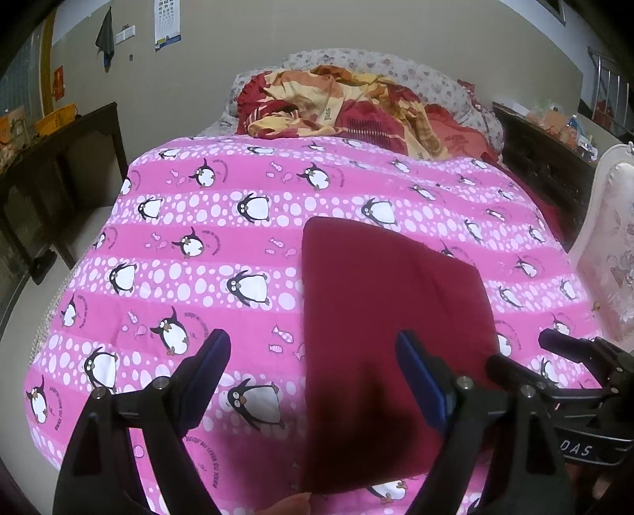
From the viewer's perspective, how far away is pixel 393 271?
22.4 cm

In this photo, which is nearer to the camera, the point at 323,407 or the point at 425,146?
the point at 323,407

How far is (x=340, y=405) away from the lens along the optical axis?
14.7 centimetres

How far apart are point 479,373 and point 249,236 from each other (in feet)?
1.067

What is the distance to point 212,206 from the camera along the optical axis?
0.362 m

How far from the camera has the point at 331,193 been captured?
0.377 metres

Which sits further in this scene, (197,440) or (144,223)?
(144,223)

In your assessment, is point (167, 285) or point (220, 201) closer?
point (167, 285)

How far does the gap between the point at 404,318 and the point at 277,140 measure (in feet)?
1.549

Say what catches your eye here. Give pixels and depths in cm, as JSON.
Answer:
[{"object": "pink penguin bedspread", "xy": [198, 253], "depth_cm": 31.3}]

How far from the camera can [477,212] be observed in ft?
1.286

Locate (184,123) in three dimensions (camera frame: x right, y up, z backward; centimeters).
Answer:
(-79.8, 87.6, -116.3)

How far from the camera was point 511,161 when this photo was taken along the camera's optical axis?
884mm

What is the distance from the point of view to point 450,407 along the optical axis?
62mm

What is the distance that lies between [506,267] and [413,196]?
8.54 inches

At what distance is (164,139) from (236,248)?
147.3cm

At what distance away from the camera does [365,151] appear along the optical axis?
51.3cm

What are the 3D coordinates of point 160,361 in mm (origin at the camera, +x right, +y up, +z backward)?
(-164, -102, -210)
